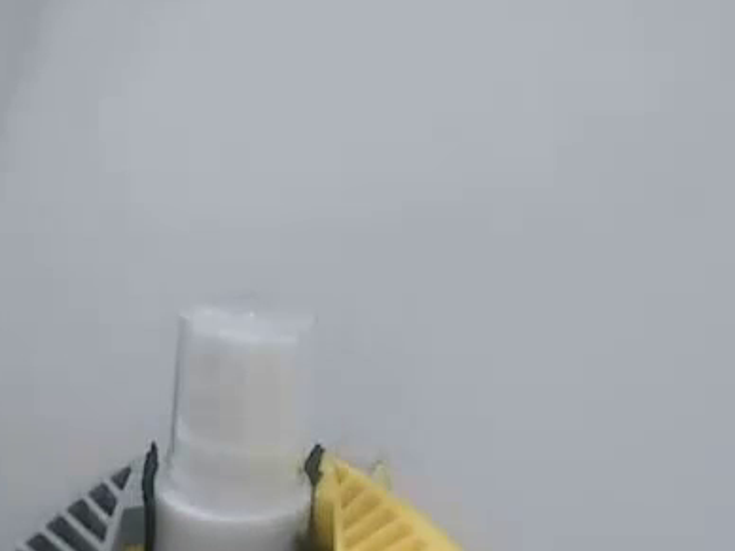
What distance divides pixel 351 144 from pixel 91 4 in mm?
326

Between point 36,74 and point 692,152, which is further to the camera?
point 36,74

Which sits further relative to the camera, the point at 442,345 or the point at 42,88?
the point at 42,88

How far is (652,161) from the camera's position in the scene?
0.54m

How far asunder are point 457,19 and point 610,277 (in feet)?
0.70

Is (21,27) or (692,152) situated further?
(21,27)

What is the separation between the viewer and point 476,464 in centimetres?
55.9

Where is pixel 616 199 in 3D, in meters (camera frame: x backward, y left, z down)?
(-0.545, -0.147, -0.045)

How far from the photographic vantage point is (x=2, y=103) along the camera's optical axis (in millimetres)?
830

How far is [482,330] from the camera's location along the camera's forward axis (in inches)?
22.51

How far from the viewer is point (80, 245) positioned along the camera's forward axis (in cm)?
76.3

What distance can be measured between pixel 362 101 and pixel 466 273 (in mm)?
158

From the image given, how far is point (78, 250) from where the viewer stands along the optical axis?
0.76m

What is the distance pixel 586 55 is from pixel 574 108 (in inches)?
1.35

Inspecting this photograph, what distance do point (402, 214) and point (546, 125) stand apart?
4.34 inches

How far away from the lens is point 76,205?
0.77m

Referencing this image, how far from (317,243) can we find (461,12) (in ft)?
0.62

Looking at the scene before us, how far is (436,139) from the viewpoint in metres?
0.61

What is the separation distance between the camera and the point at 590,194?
21.79 inches

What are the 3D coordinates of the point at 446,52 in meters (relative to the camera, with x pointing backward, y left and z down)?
(-0.623, -0.053, -0.155)

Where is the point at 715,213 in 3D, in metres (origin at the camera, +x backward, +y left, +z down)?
(-0.519, -0.194, -0.034)
